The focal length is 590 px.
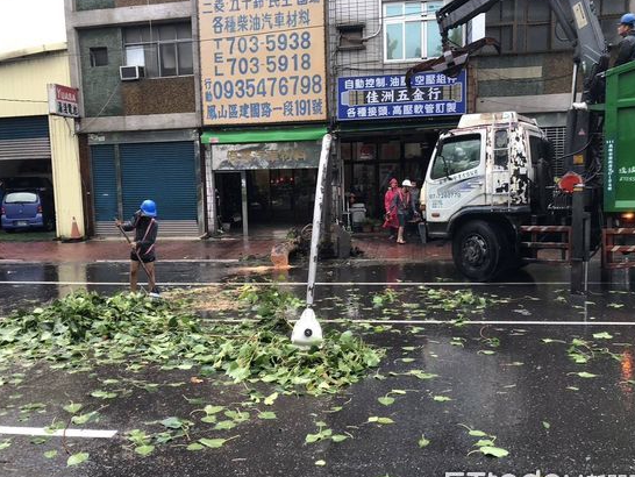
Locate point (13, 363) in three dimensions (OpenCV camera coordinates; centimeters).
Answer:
(-333, 137, 638)

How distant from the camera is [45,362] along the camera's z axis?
636cm

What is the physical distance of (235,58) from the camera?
19.3 meters

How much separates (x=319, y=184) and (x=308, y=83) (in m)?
12.5

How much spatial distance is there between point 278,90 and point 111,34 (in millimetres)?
6355

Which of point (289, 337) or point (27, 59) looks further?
point (27, 59)

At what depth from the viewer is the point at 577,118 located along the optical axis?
10.3m

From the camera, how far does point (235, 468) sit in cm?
394

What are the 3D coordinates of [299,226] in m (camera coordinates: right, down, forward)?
(-0.65, -0.44, 21.26)

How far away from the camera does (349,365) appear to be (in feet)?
18.9

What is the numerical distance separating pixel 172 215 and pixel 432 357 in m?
15.5

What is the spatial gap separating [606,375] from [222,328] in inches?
170

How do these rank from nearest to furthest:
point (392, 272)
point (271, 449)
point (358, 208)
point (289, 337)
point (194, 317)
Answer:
point (271, 449) < point (289, 337) < point (194, 317) < point (392, 272) < point (358, 208)

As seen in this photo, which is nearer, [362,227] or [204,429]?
[204,429]

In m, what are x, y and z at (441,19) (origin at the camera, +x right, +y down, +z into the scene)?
(2.55, -4.51, 12.21)

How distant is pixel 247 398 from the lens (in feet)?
17.0

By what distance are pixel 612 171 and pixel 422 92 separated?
28.5ft

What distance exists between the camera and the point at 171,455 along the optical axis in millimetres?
4145

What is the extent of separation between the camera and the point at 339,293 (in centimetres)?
1025

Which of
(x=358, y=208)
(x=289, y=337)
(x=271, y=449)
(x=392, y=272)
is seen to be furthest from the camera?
(x=358, y=208)

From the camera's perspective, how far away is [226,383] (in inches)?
220

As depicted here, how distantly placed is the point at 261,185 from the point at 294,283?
11499 millimetres

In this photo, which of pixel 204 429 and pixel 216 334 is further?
pixel 216 334
